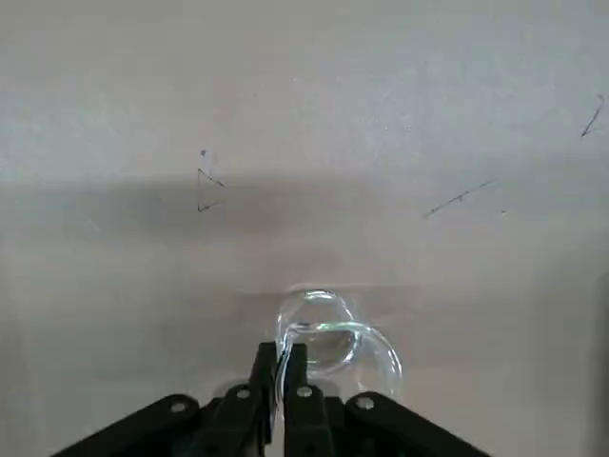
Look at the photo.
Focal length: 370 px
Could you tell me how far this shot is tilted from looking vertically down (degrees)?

About 11 deg.

